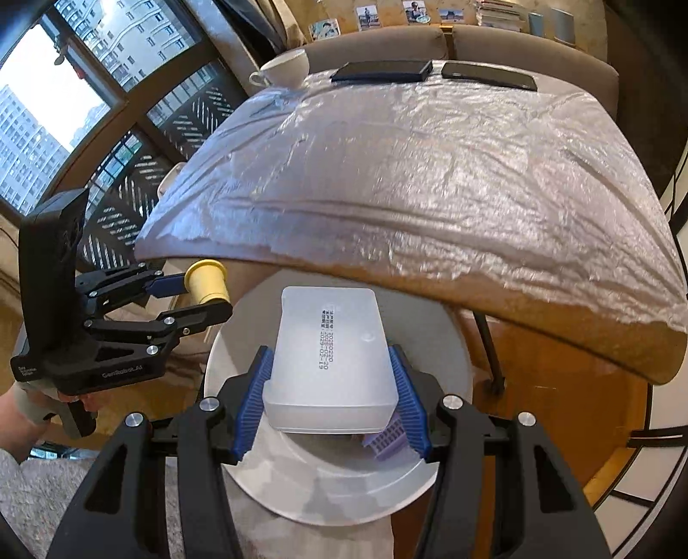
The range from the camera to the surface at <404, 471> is 21.1 centimeters.
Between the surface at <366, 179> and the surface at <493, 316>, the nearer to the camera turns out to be the surface at <493, 316>.
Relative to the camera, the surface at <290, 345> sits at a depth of 11.6 centimeters.
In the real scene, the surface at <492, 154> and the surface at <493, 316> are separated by 14.6 centimeters, point to point.
